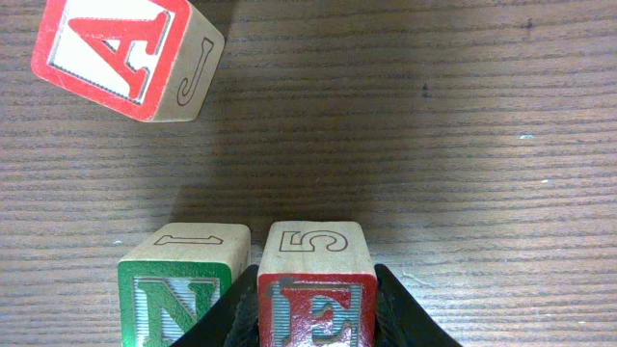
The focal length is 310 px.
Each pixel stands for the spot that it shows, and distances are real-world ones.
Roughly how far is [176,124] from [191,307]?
0.057 meters

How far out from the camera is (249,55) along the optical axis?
10.0 cm

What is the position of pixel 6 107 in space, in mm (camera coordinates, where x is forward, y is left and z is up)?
(101, 100, 22)

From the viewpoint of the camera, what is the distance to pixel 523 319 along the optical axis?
118 millimetres

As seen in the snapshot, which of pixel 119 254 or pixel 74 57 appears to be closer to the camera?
pixel 74 57

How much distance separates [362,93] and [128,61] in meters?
0.067

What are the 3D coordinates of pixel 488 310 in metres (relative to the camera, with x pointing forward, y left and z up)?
(0.117, -0.067, -0.052)

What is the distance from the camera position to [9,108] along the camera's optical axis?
0.333 feet

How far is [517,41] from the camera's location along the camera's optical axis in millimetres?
100

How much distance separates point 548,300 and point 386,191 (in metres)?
0.076

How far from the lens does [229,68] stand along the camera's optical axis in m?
0.101

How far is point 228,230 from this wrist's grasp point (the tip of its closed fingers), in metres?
0.031

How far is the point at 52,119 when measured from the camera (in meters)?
0.102

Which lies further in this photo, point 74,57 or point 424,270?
point 424,270

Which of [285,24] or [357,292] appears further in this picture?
[285,24]

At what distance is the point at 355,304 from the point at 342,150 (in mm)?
50

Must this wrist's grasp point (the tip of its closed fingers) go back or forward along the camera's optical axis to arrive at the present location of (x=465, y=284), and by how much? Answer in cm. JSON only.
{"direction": "forward", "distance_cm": 2.0}

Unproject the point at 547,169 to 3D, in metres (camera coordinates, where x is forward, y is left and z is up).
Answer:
(0.108, -0.082, 0.002)

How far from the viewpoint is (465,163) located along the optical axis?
0.107 metres

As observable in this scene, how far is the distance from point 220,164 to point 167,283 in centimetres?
4.1

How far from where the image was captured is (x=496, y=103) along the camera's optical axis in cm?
10.4

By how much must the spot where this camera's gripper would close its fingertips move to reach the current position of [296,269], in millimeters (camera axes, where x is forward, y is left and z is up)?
(-21, 2, 11)

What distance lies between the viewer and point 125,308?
82 millimetres

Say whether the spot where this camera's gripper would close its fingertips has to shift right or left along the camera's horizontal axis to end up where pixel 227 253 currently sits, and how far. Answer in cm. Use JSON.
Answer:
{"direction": "left", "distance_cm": 2.2}

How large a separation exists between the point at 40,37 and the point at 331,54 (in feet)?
0.245
